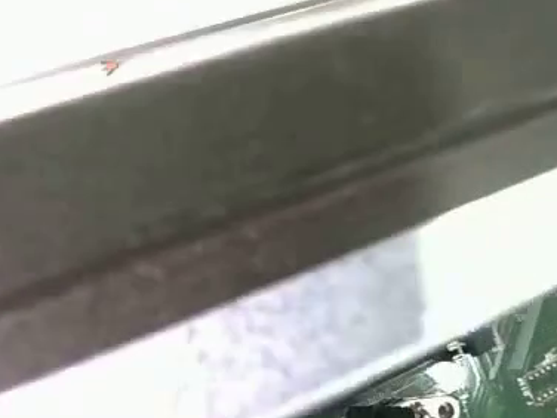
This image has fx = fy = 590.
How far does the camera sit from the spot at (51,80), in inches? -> about 8.1 inches
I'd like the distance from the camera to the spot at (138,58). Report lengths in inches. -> about 8.2 inches
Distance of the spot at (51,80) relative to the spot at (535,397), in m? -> about 0.194 metres
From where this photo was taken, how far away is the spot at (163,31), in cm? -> about 21.1 centimetres
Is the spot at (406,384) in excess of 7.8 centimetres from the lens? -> yes
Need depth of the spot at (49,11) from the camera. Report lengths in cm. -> about 20.8 centimetres
